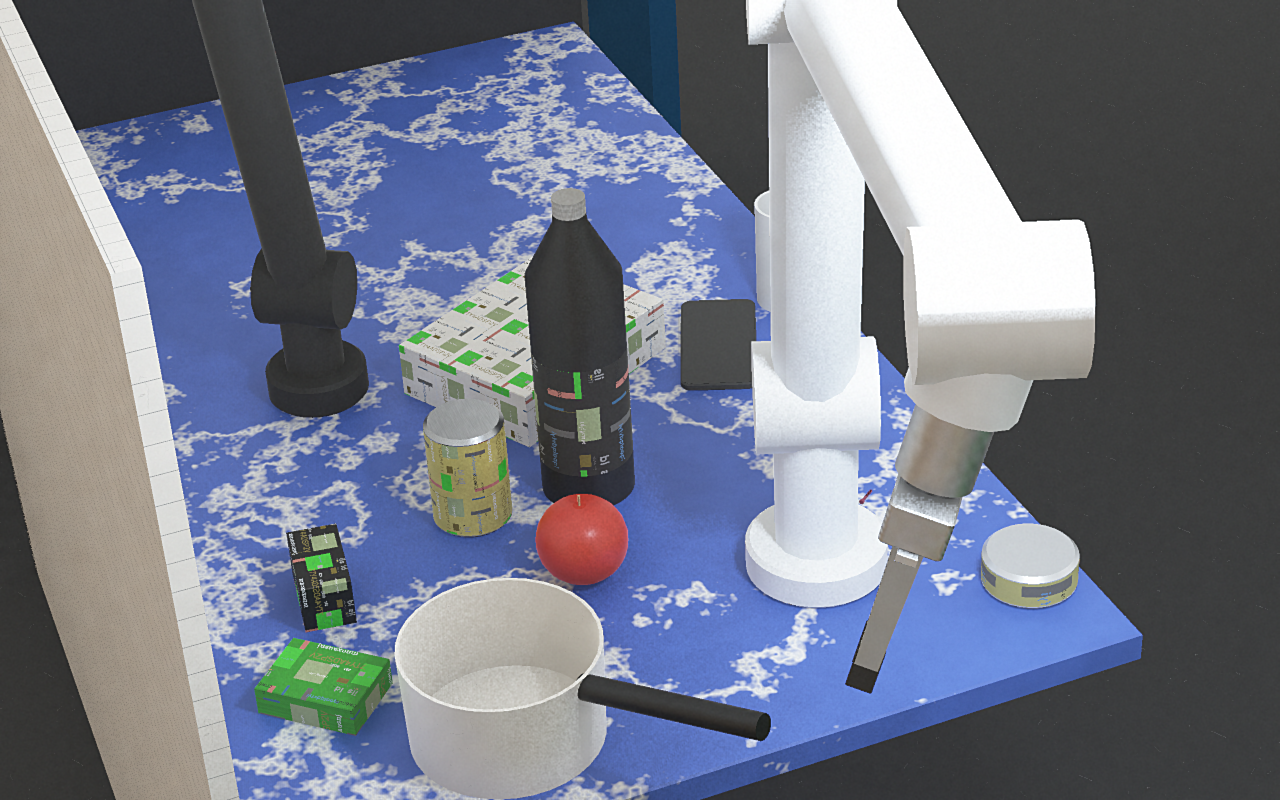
Out of the box located at (321, 577) and the phone located at (717, 344), closest to the camera is the box.
Out of point (1011, 191) and point (432, 518), closest to the camera is point (432, 518).
Out of point (953, 750) and the can located at (1030, 566), closest to the camera is the can located at (1030, 566).
The can located at (1030, 566) and the bottle located at (579, 358) sit about 0.44 meters from each other.
The camera is separated from the bottle located at (579, 358) by 2.25 meters.
Along the camera's viewing axis, point (454, 436) is 2.27 meters out.
Point (472, 645) is at a depth of 2.14 meters.
